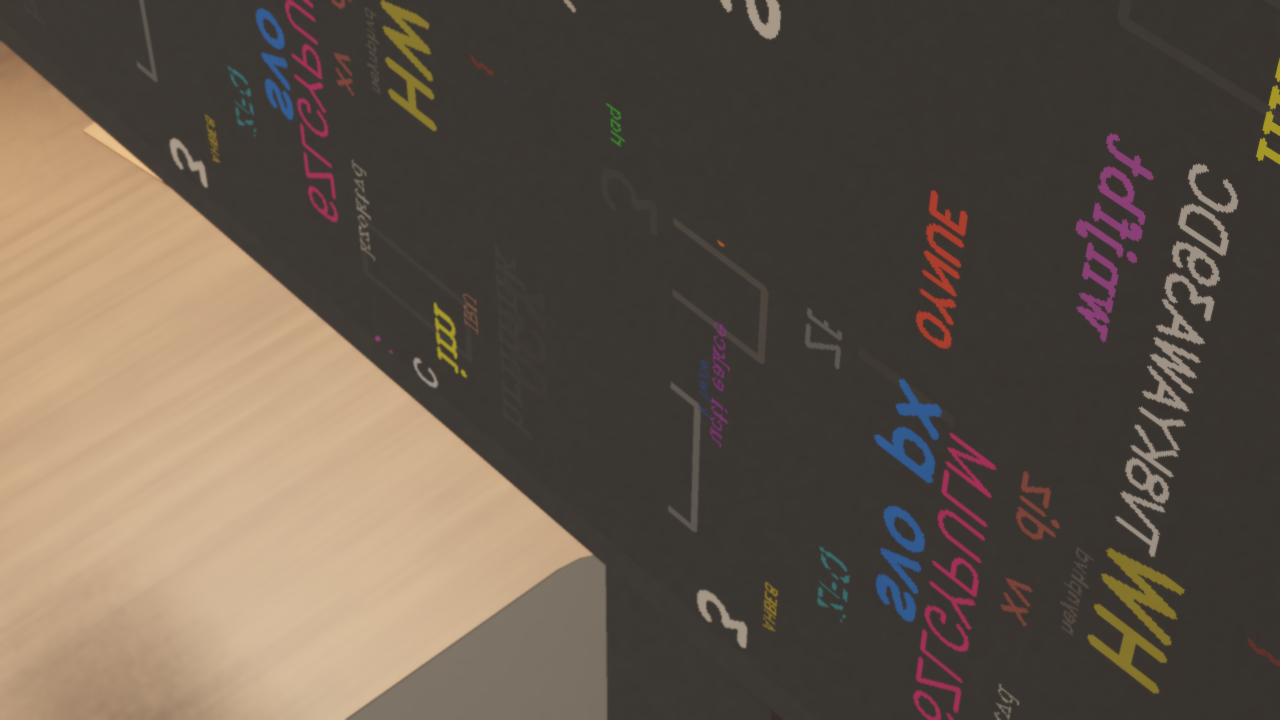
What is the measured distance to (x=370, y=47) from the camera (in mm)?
537

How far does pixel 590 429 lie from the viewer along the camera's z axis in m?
0.550

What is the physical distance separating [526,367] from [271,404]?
0.273 meters

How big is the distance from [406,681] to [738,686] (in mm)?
173

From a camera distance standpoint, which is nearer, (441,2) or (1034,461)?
(1034,461)

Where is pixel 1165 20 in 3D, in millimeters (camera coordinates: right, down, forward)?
(72, -46, 354)

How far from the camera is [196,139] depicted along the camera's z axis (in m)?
0.632

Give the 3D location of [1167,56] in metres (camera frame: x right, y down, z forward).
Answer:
(0.073, -0.042, 0.357)

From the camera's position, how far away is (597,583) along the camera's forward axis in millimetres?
754

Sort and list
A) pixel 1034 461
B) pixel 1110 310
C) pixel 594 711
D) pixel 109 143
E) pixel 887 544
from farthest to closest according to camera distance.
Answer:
1. pixel 109 143
2. pixel 594 711
3. pixel 887 544
4. pixel 1034 461
5. pixel 1110 310

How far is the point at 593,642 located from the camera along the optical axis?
0.740 m

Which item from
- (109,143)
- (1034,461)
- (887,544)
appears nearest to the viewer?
(1034,461)

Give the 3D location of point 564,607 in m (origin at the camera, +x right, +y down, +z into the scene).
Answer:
(-0.022, 0.071, 0.748)

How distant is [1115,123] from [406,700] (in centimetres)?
39.9

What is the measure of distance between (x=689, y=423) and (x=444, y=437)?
0.981 ft

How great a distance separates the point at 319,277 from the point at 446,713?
0.523 feet

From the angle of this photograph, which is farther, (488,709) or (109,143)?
(109,143)

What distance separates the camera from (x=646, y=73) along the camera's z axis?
1.514ft

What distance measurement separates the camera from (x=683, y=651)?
0.594 m

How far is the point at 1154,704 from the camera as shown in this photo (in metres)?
0.441

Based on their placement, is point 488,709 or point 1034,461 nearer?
point 1034,461

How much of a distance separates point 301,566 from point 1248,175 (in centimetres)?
46.1

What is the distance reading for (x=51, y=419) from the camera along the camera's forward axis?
810 mm
